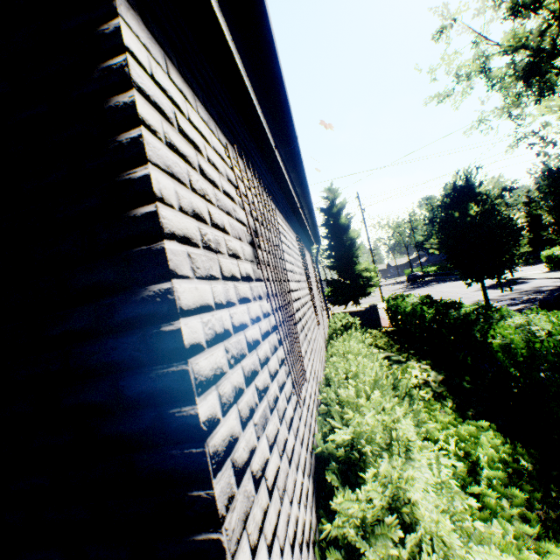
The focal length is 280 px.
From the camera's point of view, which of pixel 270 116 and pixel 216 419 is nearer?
pixel 216 419

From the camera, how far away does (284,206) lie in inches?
177

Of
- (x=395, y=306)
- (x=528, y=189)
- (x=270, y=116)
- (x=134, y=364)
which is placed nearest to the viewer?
(x=134, y=364)

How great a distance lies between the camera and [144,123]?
85 cm

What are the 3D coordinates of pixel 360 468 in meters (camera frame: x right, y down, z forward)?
(0.58, 1.36, 2.02)

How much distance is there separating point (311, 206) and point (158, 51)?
4.90m

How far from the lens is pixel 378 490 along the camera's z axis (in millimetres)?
1656

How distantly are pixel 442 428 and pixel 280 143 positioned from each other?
4091 millimetres

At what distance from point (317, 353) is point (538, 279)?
2582 cm

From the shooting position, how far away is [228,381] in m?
1.02

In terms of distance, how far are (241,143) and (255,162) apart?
0.47 m

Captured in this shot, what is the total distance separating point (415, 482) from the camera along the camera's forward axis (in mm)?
1855

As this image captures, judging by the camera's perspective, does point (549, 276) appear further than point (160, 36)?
Yes

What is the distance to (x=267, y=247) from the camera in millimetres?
2309

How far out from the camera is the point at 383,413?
2.32m

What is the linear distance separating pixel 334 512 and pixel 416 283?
1946 inches

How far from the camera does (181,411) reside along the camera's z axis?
800 millimetres

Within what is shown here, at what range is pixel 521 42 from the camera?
2012cm

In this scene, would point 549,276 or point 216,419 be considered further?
point 549,276

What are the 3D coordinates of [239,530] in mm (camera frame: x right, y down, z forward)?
(-125, 769, 858)

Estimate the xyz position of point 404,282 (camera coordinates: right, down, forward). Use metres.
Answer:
(26.11, 0.46, 58.62)

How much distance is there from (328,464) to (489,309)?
242 inches

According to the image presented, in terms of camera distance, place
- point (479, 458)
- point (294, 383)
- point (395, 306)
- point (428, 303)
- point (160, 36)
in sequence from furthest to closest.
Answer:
point (395, 306) > point (428, 303) > point (479, 458) > point (294, 383) > point (160, 36)
